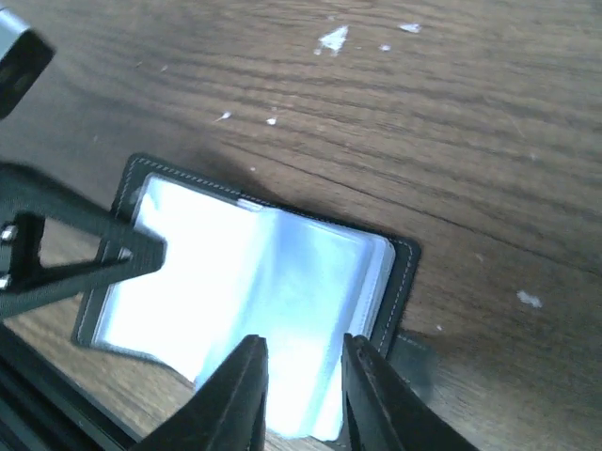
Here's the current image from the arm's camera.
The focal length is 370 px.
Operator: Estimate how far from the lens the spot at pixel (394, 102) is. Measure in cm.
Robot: approx. 19.0 cm
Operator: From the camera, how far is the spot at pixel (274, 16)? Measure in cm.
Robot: approx. 22.8 cm
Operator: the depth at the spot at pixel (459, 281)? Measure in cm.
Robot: approx. 16.5 cm
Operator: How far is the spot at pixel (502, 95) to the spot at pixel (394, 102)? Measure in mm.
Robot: approx. 50 mm
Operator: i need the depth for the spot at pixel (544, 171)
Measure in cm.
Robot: approx. 16.0 cm
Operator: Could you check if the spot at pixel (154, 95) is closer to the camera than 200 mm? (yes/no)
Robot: no
